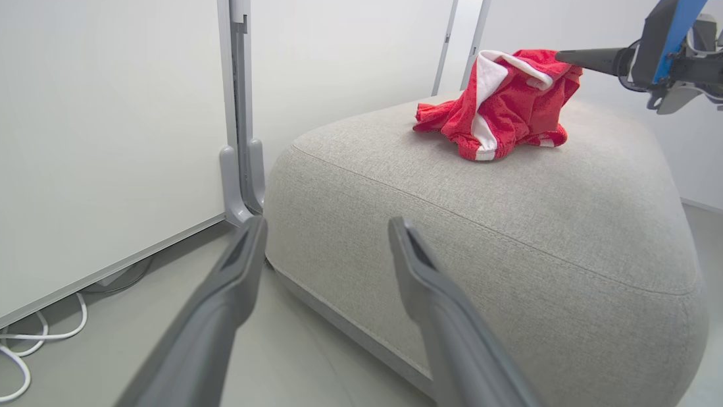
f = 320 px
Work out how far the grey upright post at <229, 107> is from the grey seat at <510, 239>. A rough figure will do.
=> About 23 inches
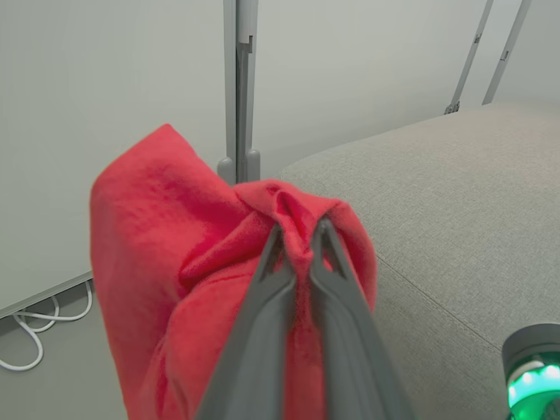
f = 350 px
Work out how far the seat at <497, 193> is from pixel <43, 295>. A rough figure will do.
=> About 33 inches
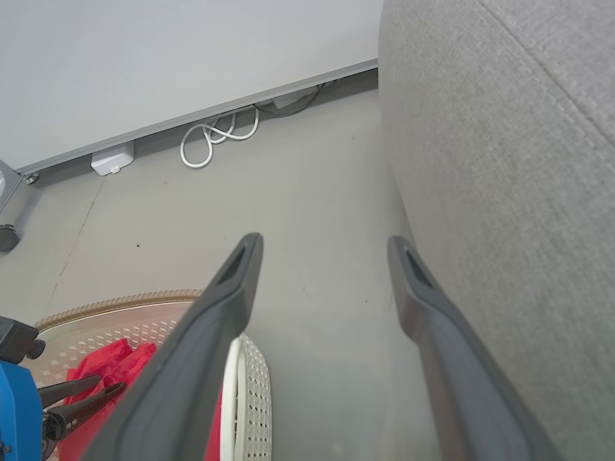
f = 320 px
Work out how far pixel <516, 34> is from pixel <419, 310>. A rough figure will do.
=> About 6 inches
